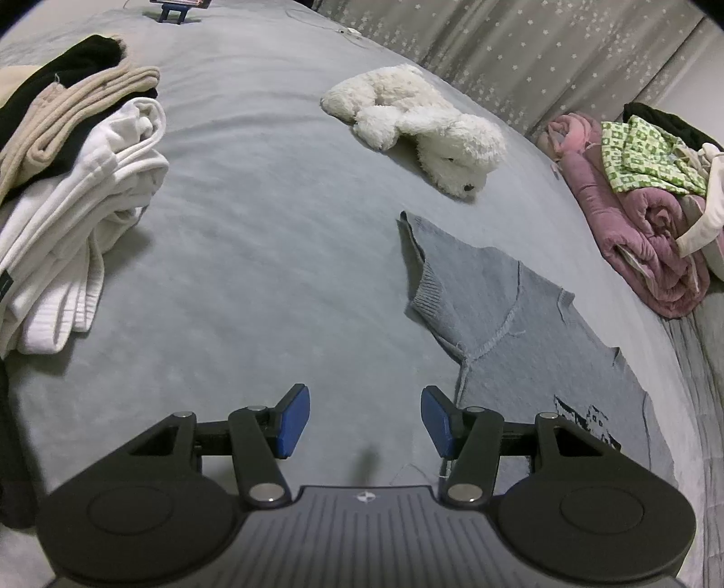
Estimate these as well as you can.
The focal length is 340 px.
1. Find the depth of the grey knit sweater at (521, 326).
349 millimetres.
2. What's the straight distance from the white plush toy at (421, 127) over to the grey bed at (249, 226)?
282 millimetres.
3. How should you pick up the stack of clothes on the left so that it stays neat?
Support the stack from underneath and keep it level as you lift, so the folded layers don't slide apart.
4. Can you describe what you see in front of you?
I see a bed with a grey sheet, with a grey garment lying on it and a fluffy white plush toy farther back. A stack of folded white, beige and black clothes is on the left, and a bundled pink blanket with a green patterned cloth on top is on the right. A grey curtain with pale spots hangs behind the bed, and my gripper with its blue-tipped fingers is at the bottom.
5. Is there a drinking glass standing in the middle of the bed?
No, there is no drinking glass there.
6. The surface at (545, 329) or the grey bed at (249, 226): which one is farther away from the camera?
The surface at (545, 329).
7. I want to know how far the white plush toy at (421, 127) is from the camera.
393 millimetres.
